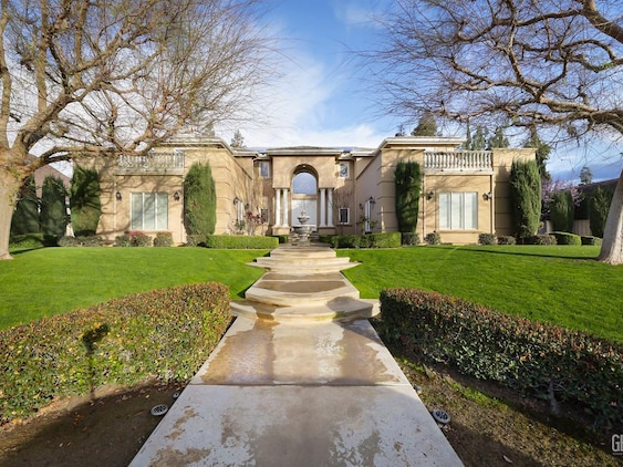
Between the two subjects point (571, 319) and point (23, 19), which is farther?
point (23, 19)

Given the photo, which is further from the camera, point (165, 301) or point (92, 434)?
point (165, 301)

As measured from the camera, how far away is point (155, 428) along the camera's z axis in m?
2.25

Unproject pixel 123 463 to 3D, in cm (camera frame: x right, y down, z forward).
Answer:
(-147, 179, 200)

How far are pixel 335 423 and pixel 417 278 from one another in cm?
573

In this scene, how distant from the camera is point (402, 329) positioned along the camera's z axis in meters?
4.02

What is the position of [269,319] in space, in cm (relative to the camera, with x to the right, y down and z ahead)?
(-82, 165, 505)

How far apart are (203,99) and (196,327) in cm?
548

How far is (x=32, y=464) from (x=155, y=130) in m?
6.73

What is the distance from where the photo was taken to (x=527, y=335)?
2.91m

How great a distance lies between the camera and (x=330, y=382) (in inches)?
117

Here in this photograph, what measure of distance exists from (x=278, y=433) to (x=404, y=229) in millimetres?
13430

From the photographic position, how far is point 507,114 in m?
6.96

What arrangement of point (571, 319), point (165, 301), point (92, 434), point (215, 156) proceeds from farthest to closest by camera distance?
point (215, 156) > point (571, 319) > point (165, 301) > point (92, 434)

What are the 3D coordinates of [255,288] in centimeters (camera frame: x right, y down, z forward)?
(-135, 130, 623)

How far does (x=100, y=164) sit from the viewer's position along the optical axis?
45.5 feet

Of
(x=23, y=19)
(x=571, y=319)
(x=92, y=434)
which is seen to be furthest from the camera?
(x=23, y=19)

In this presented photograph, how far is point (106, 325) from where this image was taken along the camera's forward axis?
2819 millimetres

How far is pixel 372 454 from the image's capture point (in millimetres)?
2013

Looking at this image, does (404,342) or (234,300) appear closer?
(404,342)

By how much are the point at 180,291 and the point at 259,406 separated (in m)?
2.47

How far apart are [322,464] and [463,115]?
817cm

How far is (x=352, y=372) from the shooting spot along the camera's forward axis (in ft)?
10.5
